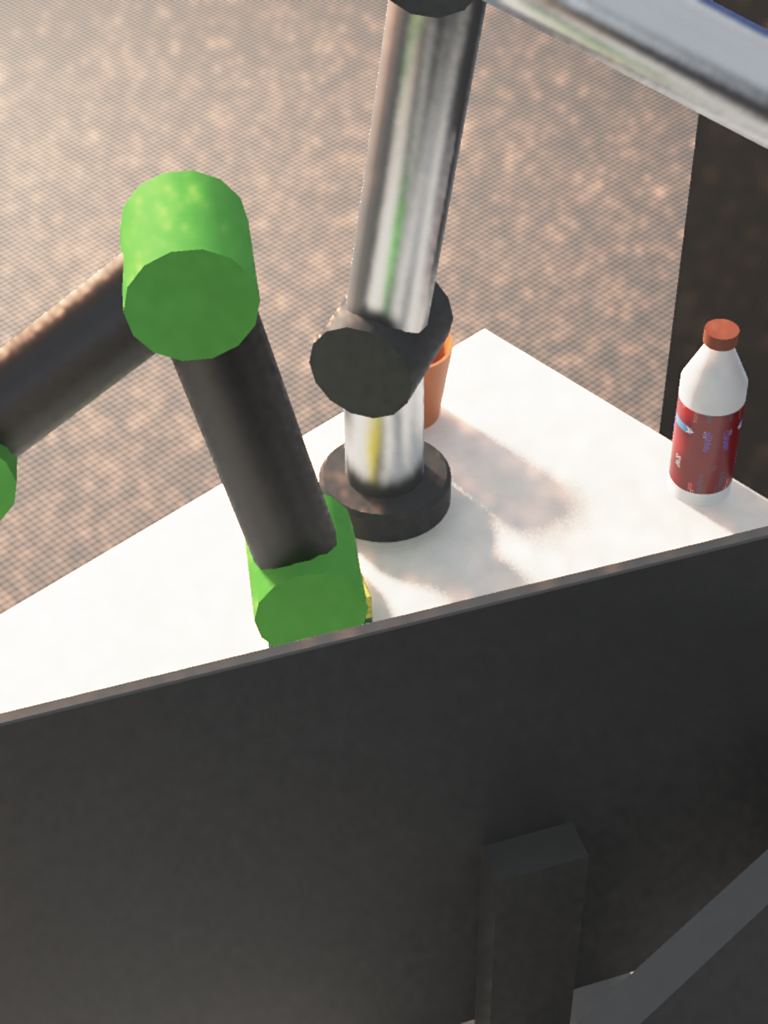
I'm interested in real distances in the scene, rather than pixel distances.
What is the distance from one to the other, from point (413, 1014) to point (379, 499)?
581mm

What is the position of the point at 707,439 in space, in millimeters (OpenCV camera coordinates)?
(291, -65, 1524)

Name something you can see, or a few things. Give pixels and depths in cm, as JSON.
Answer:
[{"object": "bottle", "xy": [708, 419], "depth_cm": 150.9}]

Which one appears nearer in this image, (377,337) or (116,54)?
(377,337)

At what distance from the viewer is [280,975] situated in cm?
98.4

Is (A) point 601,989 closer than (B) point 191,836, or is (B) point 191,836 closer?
(B) point 191,836

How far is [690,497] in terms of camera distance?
5.166 feet

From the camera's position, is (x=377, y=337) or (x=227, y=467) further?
(x=377, y=337)

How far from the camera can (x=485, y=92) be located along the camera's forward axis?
11.142 ft

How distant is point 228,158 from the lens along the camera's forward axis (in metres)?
3.225

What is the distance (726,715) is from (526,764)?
121mm

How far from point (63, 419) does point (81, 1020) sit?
39.0 centimetres

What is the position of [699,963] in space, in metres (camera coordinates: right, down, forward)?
(0.148, 0.212, 0.797)

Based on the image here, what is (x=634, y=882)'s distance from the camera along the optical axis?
3.408 ft

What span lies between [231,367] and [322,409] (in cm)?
155.9

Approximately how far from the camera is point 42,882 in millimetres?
861

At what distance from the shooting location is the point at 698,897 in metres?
1.075

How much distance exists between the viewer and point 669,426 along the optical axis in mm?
2181
